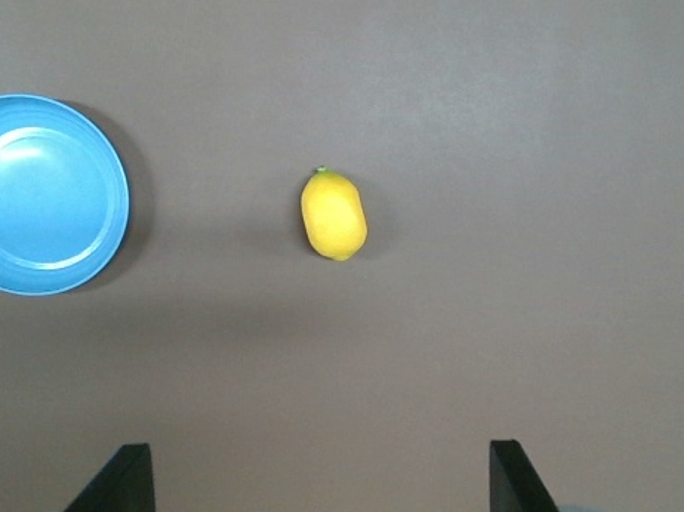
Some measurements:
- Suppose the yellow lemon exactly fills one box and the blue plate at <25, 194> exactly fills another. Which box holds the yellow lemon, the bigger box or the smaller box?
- The smaller box.
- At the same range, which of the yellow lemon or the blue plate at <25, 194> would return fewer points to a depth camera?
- The yellow lemon.
